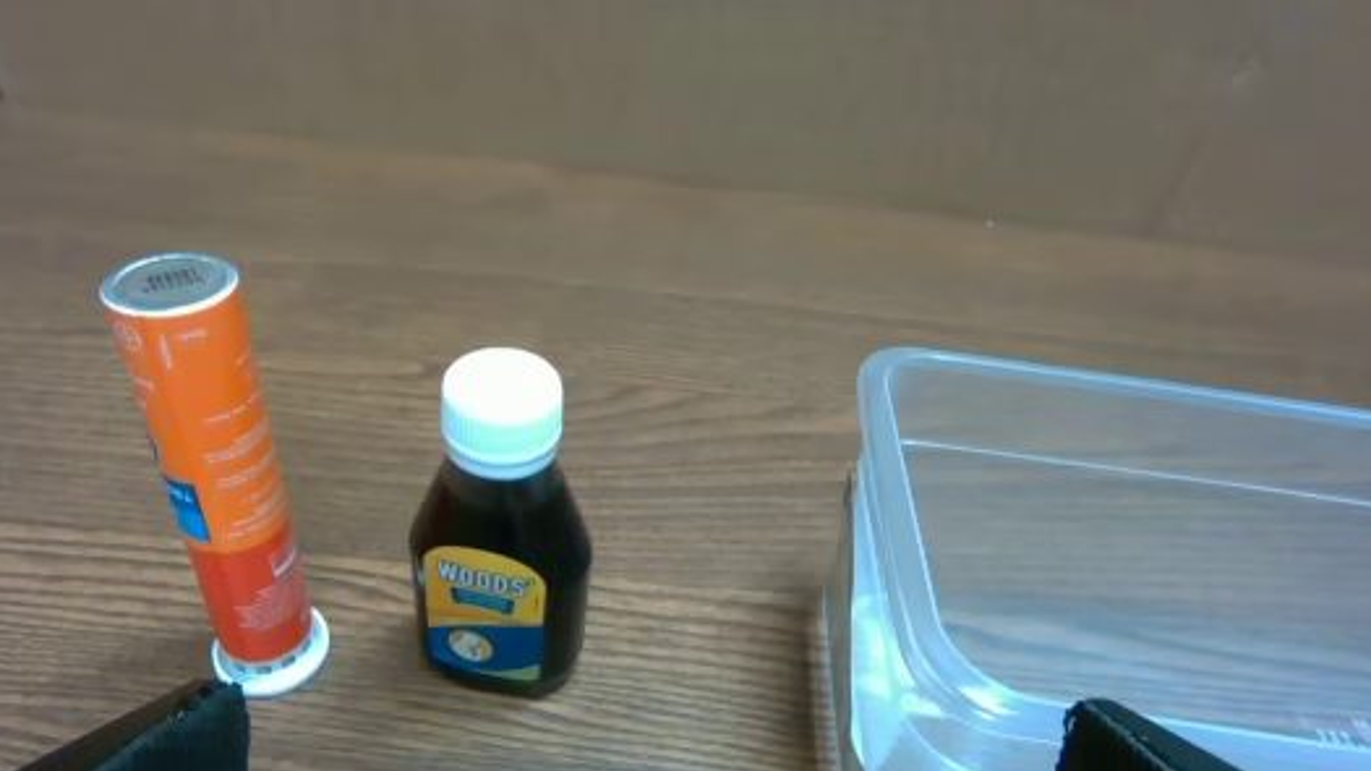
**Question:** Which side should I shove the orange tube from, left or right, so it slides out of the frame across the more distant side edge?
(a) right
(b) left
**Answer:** b

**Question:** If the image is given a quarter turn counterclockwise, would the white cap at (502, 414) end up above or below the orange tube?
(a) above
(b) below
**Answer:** a

